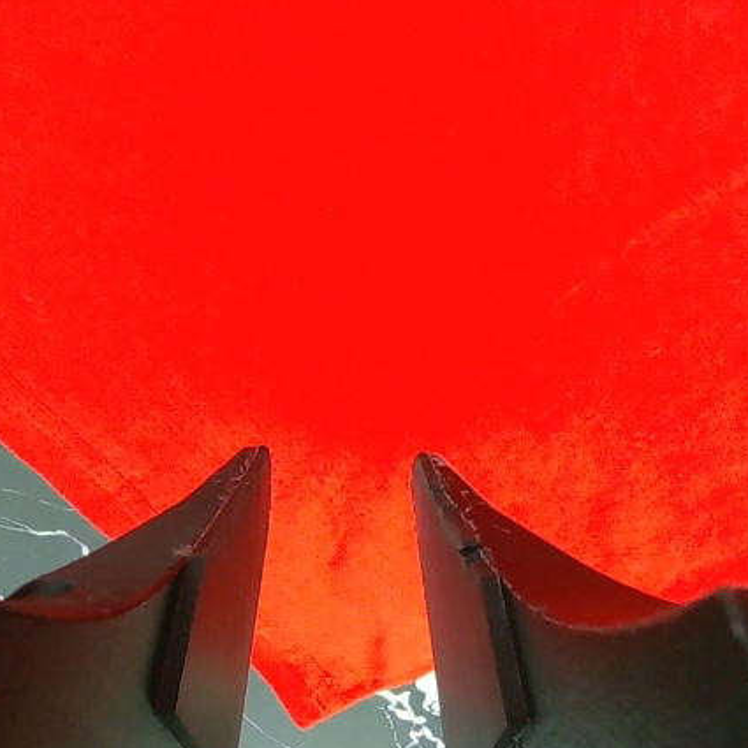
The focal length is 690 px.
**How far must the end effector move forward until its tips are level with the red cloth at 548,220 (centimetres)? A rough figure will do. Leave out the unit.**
3

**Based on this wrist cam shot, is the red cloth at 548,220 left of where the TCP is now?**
no

